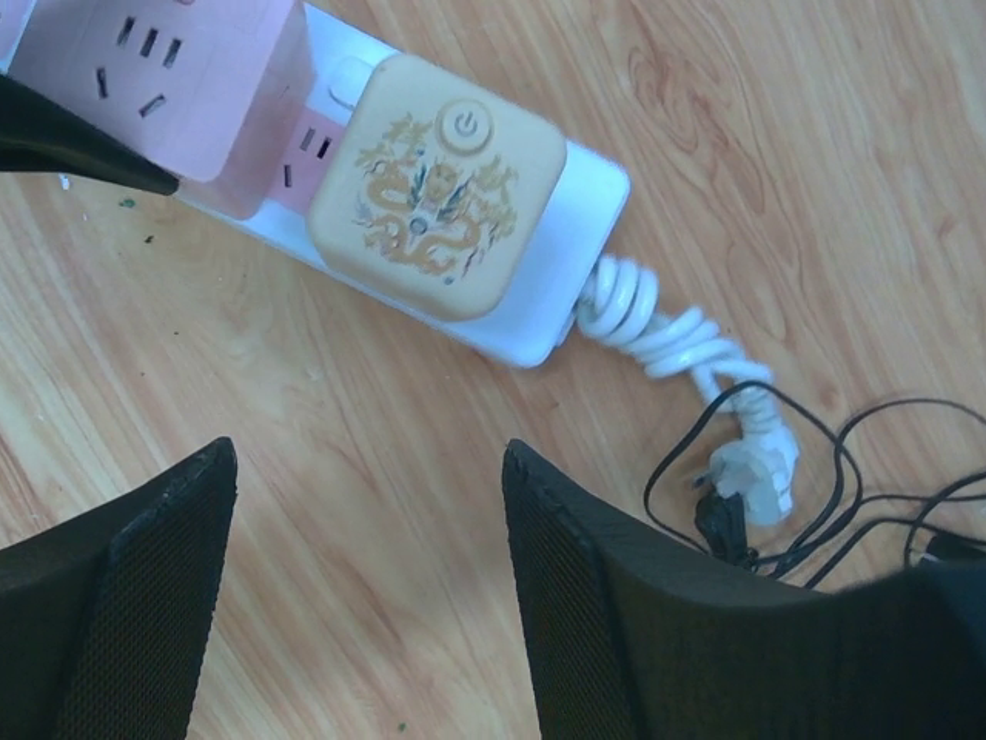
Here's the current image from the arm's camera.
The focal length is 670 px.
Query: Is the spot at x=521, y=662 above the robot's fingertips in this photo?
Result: Nope
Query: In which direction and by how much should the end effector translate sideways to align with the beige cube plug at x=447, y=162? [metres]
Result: Right 0.019 m
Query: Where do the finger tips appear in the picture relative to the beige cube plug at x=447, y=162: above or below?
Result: Below
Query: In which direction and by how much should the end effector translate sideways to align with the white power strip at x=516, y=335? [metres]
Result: Right 0.049 m
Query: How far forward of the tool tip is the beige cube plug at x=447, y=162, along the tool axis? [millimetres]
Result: About 68 mm
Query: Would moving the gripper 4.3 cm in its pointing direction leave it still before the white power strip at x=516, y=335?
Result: Yep
